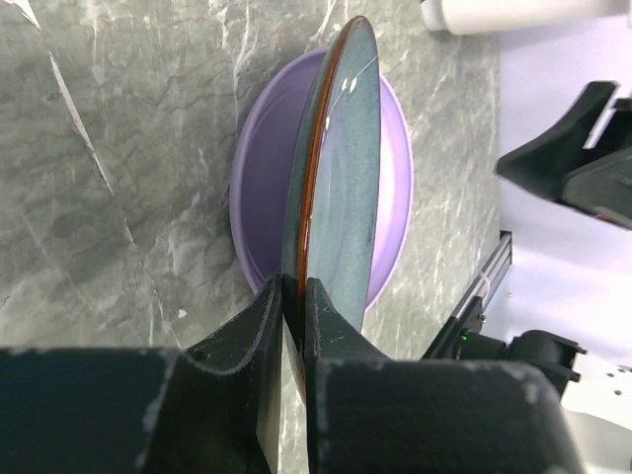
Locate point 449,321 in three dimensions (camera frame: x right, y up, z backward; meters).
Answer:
(0.197, -0.120, -0.563)

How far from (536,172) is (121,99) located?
0.291 m

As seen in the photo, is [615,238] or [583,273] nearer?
[615,238]

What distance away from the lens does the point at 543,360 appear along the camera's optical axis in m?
0.475

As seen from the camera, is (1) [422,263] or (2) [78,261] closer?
(2) [78,261]

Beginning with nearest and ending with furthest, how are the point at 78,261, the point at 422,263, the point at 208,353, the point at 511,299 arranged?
the point at 208,353
the point at 78,261
the point at 422,263
the point at 511,299

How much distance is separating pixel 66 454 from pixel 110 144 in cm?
17.9

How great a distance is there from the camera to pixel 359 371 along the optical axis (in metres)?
0.033

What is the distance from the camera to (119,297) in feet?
0.629

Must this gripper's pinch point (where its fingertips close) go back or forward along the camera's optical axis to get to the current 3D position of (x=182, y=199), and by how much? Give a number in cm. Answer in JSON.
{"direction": "forward", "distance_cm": 6.2}

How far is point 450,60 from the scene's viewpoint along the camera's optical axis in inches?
17.49

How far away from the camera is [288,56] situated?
255 millimetres

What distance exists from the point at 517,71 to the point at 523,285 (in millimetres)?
423

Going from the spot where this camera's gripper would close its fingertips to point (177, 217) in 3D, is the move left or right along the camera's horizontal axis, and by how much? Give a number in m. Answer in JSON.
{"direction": "left", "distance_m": 0.069}

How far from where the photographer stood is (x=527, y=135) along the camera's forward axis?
62.6 centimetres

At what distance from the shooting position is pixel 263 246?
241mm

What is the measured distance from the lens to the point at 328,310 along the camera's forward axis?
10.6 centimetres

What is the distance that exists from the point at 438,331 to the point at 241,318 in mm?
486

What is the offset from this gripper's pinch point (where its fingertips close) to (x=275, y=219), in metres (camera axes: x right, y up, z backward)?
(-0.020, 0.030, -0.100)

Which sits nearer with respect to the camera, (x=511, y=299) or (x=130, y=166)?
(x=130, y=166)

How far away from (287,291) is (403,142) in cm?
24.4

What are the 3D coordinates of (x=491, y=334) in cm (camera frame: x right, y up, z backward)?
(33.9, -18.2, -73.7)

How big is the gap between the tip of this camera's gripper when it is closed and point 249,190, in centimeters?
9.9

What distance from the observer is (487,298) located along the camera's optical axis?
676mm

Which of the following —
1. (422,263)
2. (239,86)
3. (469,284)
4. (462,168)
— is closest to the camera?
(239,86)

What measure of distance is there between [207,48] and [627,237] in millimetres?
722

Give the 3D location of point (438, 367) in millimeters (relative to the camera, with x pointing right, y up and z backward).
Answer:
(11, -11, -33)
